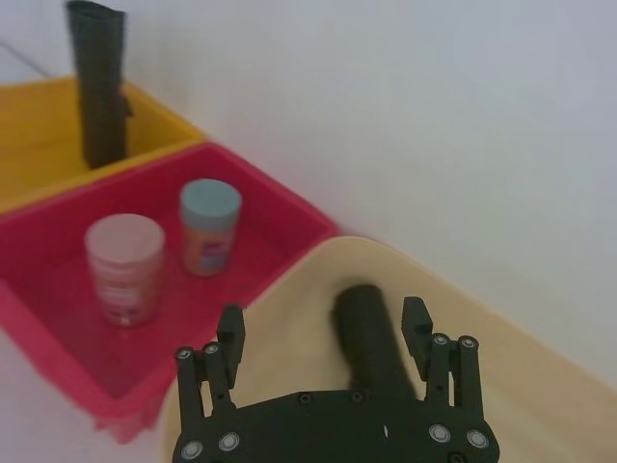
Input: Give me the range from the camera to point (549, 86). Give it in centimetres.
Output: It's 22.8 centimetres away.
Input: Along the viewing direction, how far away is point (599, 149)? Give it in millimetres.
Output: The depth is 227 millimetres.
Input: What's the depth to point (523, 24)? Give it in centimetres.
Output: I'd say 22.2 centimetres.
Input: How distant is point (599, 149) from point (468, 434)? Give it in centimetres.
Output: Looks like 21.0 centimetres.
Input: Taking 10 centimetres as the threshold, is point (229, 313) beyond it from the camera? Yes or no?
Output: Yes
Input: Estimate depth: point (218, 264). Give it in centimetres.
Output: Looks like 34.8 centimetres.
